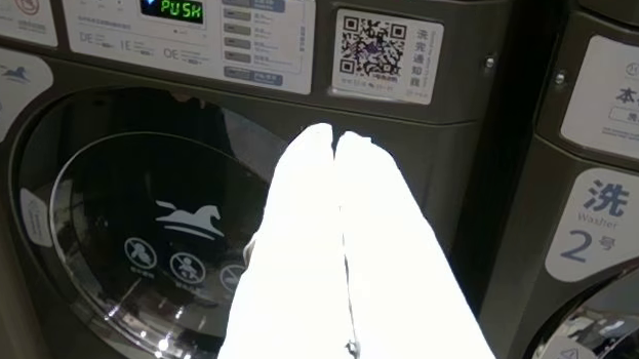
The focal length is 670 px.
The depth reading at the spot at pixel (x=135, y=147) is 82.8 cm.
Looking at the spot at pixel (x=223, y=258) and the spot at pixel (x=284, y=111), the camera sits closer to the spot at pixel (x=284, y=111).
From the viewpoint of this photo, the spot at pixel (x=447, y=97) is 67.0 cm away.
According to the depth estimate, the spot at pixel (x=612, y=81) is 60.1 cm from the camera.
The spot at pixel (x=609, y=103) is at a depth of 61.3 cm.
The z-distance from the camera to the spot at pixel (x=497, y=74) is 67.4 cm.
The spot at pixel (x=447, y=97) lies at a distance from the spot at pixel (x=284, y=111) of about 17.0 cm.
